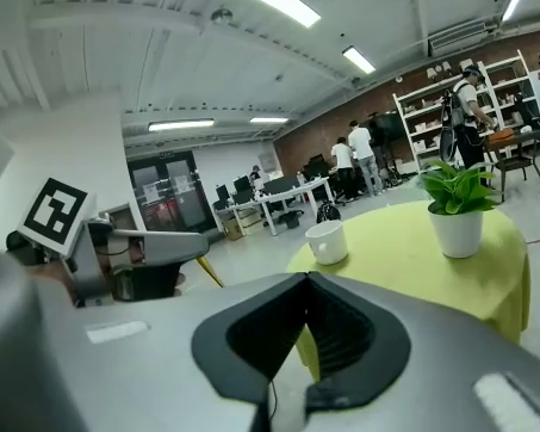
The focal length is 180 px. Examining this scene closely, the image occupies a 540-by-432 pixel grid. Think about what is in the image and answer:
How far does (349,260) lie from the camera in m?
0.406

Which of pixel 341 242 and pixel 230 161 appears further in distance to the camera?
pixel 230 161

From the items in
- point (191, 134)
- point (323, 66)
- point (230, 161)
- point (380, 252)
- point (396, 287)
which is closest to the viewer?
point (396, 287)

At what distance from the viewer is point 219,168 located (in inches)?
201.77

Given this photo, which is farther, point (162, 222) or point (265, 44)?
point (162, 222)

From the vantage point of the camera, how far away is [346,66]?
8.733 ft

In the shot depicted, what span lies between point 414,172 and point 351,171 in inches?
62.45

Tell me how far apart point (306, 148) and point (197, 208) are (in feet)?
11.951

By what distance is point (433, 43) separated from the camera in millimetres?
1445

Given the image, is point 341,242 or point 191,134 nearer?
point 341,242

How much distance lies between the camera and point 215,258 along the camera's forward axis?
345.4cm

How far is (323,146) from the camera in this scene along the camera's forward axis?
4.768 meters

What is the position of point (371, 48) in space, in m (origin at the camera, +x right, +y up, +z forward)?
(1.744, 3.060, 2.065)

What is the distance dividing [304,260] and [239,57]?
2827 mm

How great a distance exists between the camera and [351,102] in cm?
373.2

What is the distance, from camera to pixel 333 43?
6.330 ft

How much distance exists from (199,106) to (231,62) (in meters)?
1.317

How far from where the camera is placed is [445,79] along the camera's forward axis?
5.705 feet

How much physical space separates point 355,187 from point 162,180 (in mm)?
4732

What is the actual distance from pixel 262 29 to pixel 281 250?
2963 mm

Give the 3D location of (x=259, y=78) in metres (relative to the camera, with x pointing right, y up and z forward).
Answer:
(-0.290, 2.402, 2.647)

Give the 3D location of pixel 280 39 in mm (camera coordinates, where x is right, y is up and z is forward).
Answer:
(27, 2360, 1756)

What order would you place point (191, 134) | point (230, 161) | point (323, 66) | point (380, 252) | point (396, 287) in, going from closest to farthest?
1. point (396, 287)
2. point (380, 252)
3. point (323, 66)
4. point (191, 134)
5. point (230, 161)
